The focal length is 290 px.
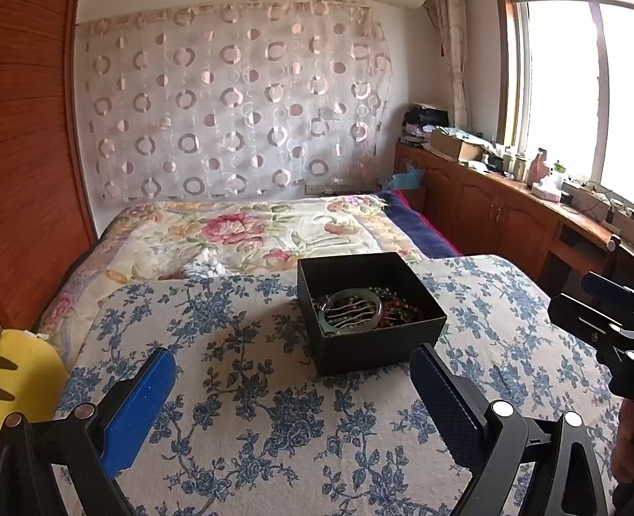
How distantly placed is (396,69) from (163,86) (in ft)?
5.71

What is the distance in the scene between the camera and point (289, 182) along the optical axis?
2179mm

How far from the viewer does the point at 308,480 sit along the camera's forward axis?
6.86 inches

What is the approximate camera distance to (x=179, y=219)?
1.24 meters

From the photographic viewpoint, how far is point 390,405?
0.781 ft

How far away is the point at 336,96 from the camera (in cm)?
192.1

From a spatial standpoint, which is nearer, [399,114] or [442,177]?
[442,177]

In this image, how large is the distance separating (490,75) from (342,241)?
1.75m

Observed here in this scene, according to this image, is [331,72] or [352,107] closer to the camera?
[331,72]

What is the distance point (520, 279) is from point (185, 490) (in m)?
0.55

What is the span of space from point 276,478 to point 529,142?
7.461ft

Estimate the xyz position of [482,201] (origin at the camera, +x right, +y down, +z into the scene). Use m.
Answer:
(0.955, -0.325, 1.467)

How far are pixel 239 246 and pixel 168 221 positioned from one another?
1.404 ft

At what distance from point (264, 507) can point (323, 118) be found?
2.20m

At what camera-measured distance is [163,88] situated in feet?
5.13

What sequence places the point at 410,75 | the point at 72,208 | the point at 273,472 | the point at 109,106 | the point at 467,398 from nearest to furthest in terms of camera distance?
the point at 467,398 → the point at 273,472 → the point at 72,208 → the point at 109,106 → the point at 410,75

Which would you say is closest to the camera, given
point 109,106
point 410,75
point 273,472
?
point 273,472

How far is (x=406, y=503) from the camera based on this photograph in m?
0.15

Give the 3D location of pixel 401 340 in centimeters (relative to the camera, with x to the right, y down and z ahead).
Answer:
(8.0, 7.6, 25.9)

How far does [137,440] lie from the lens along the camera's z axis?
2.52 inches

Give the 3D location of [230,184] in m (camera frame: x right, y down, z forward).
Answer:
(-0.632, -0.546, 2.059)

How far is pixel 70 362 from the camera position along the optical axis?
1.425ft

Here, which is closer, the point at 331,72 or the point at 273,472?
the point at 273,472
